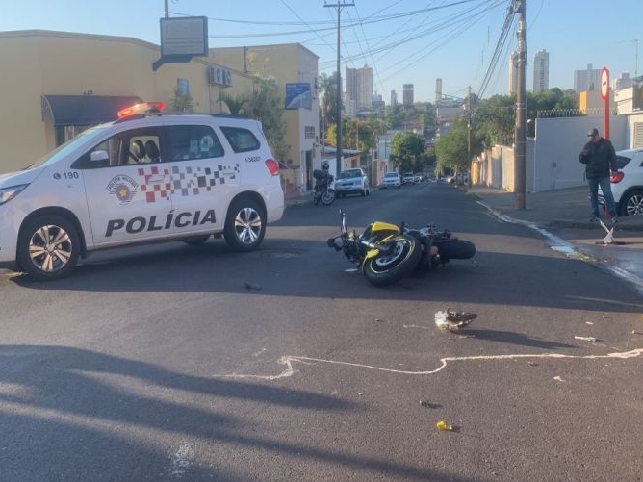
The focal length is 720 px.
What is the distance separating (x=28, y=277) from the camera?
9.01 metres

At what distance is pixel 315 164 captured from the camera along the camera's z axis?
53534 mm

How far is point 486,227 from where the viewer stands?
15.7m

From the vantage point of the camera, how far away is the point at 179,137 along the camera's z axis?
33.3 feet

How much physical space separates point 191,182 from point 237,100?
22491 mm

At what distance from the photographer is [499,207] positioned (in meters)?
24.5

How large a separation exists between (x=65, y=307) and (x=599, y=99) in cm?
4373

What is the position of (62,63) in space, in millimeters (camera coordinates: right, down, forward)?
(-8065, -5507, 22392)

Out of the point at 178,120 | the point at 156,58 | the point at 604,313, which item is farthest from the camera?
the point at 156,58

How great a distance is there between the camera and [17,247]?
27.9 feet

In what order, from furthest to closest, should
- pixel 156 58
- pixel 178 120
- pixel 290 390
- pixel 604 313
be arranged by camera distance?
pixel 156 58 → pixel 178 120 → pixel 604 313 → pixel 290 390

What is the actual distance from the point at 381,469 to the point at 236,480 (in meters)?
0.77

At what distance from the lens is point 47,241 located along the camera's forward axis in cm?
877

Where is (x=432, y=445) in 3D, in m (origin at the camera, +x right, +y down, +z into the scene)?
(0.64, 1.17, 4.11)

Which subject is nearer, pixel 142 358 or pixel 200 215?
pixel 142 358

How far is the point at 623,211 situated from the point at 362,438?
13.6 meters

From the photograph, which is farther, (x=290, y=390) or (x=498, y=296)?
(x=498, y=296)

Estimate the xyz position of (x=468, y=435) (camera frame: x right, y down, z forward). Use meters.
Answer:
(0.87, 1.15, 4.25)

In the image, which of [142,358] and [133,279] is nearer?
[142,358]

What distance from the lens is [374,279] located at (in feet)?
26.6

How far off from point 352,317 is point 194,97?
2388cm

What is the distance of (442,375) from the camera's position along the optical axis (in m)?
5.27

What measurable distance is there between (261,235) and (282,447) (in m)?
7.19
